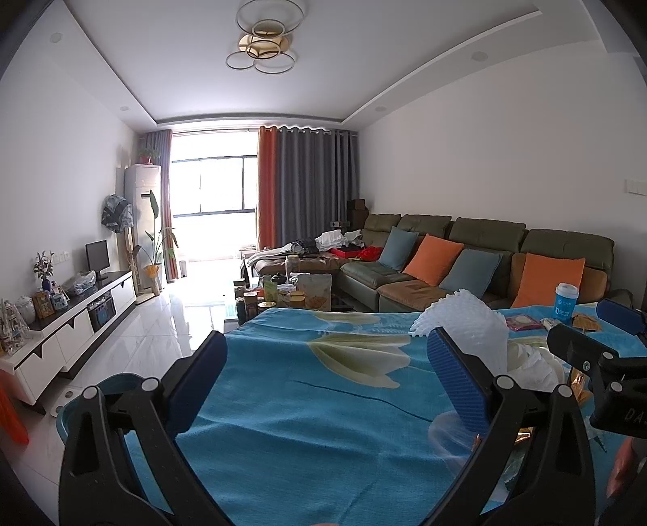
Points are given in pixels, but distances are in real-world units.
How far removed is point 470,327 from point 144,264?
3.234 meters

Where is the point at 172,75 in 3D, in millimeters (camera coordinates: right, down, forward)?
(-1475, -1785, 1528)

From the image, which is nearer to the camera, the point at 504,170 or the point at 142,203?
the point at 504,170

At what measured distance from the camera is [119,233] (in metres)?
2.156

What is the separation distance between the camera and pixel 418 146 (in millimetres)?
2411

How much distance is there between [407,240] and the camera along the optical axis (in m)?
2.199

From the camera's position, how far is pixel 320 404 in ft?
0.721

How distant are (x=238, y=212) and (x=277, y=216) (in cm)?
64.2

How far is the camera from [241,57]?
156.5 cm

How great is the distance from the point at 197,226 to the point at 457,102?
149.34 inches

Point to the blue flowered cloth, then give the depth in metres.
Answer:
(307,409), 0.210 metres

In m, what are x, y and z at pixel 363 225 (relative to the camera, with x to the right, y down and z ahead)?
(0.534, -0.495, 3.472)

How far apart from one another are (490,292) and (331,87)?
2.576 metres

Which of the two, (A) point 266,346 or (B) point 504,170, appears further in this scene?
(B) point 504,170

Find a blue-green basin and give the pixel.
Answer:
[123,384]

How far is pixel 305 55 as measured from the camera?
1.680 m

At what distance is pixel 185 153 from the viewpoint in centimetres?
308.2

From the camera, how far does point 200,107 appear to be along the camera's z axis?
7.787 ft

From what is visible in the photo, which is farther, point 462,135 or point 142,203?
point 142,203
